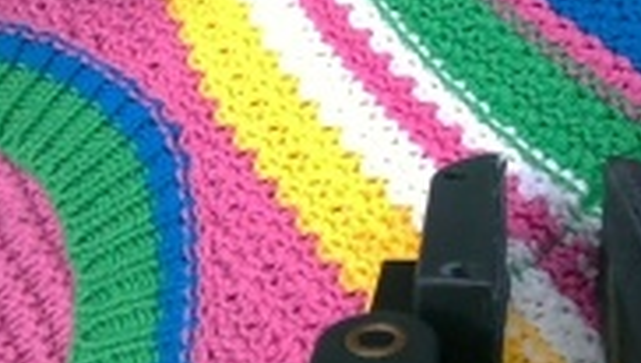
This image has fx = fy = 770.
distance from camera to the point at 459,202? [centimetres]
Estimated at 8.3 cm.

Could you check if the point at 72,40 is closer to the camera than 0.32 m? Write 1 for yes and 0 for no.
1

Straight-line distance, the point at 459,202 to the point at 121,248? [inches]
It comes to 2.3 in.

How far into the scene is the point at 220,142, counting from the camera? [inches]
I'd estimate 4.8 in.

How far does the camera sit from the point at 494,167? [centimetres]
Around 9.0 cm.

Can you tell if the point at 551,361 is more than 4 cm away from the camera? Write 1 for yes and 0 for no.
1

